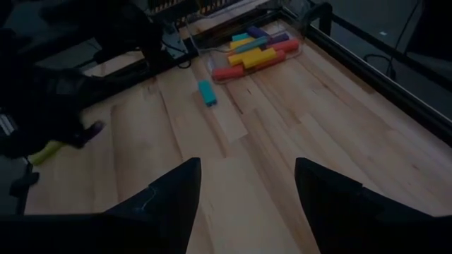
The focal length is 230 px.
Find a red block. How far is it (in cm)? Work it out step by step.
Position in the image: (222, 73)
Opposite edges: (212, 75), (244, 70)
Apparent size = sqrt((244 - 212)**2 + (75 - 70)**2) = 32 px
Real size ~ 7.6 cm
Depth = focal length * real size / apparent size = 230 * 7.6 / 32 = 54.6 cm
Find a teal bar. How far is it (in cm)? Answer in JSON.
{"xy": [261, 41], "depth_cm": 54.4}
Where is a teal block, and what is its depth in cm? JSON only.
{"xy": [206, 91], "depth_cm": 52.0}
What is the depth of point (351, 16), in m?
1.97
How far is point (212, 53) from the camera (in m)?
0.62
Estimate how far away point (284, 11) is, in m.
0.64
